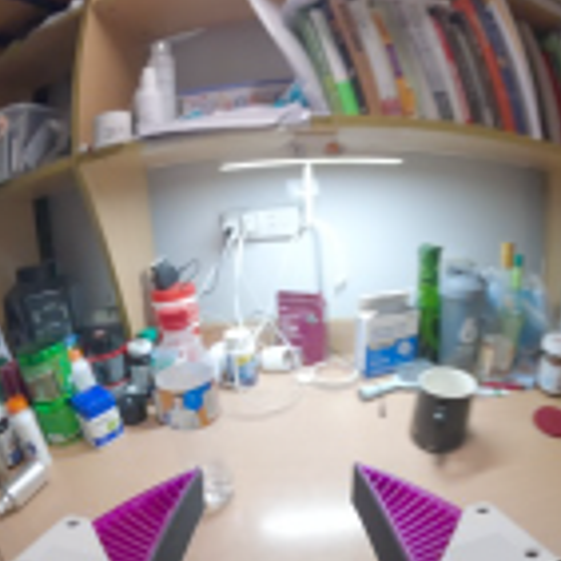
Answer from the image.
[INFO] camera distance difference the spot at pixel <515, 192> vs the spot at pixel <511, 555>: 0.742 m
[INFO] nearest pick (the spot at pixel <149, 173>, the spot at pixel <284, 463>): The spot at pixel <284, 463>
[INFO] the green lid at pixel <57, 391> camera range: 0.455 m
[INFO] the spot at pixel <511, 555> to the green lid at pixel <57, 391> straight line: 0.592 m
